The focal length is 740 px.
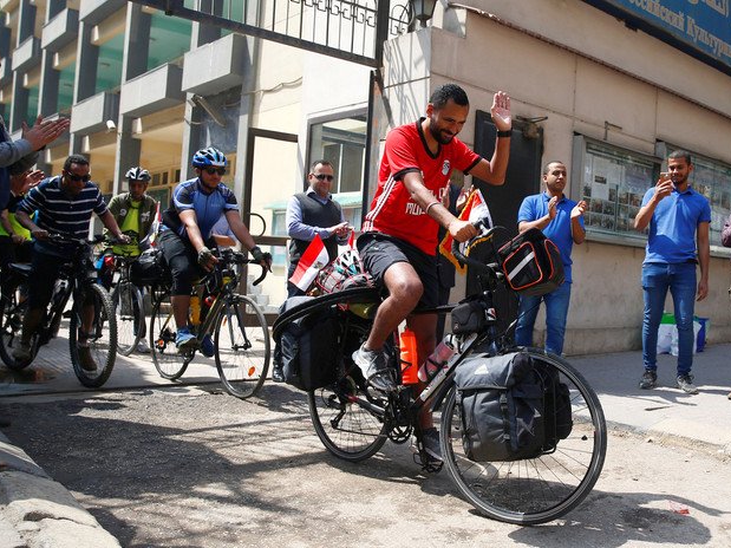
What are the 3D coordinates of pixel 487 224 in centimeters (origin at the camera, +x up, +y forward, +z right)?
(21, 322, 53)

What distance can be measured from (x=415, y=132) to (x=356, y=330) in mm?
1109

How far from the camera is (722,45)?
1103cm

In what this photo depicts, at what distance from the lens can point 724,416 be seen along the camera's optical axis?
5387 mm

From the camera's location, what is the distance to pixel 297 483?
3700mm

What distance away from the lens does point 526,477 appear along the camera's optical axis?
364cm

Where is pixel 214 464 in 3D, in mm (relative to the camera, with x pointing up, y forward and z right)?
(-1004, 3951, -793)

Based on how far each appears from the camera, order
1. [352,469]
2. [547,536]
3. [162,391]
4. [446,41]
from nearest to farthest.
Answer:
[547,536] < [352,469] < [162,391] < [446,41]

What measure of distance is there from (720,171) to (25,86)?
28.5 m

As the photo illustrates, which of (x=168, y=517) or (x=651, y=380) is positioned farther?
(x=651, y=380)

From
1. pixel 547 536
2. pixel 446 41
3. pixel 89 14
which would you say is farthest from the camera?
pixel 89 14

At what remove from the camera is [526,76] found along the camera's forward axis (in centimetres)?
809

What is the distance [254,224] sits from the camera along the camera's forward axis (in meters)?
13.2

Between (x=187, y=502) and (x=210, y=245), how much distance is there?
3.24 m

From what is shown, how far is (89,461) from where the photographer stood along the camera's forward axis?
394cm

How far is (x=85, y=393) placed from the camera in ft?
18.4

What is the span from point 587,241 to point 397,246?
529cm

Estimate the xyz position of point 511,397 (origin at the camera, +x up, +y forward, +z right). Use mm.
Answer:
(-496, 2944, 589)

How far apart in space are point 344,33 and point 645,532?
24.5 feet

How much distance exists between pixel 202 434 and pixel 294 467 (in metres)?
0.87

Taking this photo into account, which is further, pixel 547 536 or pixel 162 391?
pixel 162 391

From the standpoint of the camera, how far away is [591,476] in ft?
9.84
